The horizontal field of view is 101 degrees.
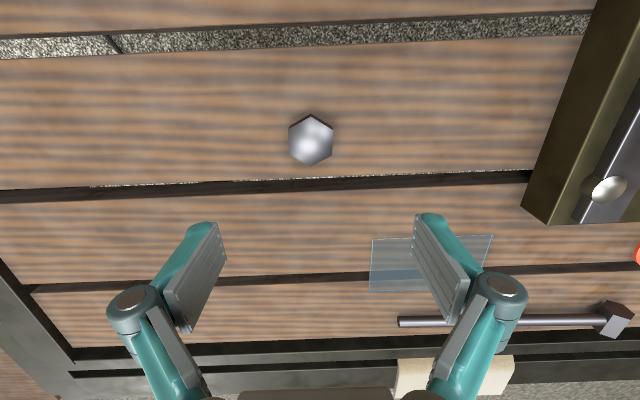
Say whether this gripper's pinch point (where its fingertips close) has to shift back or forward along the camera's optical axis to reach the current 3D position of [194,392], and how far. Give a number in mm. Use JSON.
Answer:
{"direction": "back", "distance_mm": 66}

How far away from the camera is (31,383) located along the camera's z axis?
94.8cm

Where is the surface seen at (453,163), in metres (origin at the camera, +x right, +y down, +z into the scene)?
(0.151, -0.041, 0.298)

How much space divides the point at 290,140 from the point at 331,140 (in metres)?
0.041

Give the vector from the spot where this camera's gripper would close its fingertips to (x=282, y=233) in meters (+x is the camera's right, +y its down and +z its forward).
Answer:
(-0.047, 0.025, 0.206)

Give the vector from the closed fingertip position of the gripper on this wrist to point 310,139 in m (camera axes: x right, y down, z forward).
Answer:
(-0.008, -0.079, 0.125)

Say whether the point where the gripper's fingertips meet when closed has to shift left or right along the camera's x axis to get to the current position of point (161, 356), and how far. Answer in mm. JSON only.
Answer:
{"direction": "left", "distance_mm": 41}

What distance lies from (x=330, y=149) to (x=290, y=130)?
0.044 m

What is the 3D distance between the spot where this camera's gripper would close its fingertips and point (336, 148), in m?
0.171

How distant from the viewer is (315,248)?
35.4cm

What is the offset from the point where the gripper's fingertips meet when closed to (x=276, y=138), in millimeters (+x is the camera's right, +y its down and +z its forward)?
(-45, -85, 147)

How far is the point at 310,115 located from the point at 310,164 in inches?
1.93

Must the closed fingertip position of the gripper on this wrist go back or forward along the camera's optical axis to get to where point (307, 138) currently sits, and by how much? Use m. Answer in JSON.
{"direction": "forward", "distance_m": 0.125}

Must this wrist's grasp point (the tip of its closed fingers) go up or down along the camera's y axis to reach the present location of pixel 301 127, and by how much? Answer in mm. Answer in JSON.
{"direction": "up", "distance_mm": 90}

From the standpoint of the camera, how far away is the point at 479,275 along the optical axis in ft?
0.298

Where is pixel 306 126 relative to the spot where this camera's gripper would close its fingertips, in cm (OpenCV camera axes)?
(-1.2, -9.0, 12.1)

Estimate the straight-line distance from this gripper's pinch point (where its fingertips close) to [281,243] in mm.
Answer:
223

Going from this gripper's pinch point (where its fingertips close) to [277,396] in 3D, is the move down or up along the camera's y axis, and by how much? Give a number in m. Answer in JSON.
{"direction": "down", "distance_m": 0.021}

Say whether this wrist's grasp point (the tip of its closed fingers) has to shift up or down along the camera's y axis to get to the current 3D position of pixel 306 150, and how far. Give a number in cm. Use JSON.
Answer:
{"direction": "up", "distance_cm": 6.9}

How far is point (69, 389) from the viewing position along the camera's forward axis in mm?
531
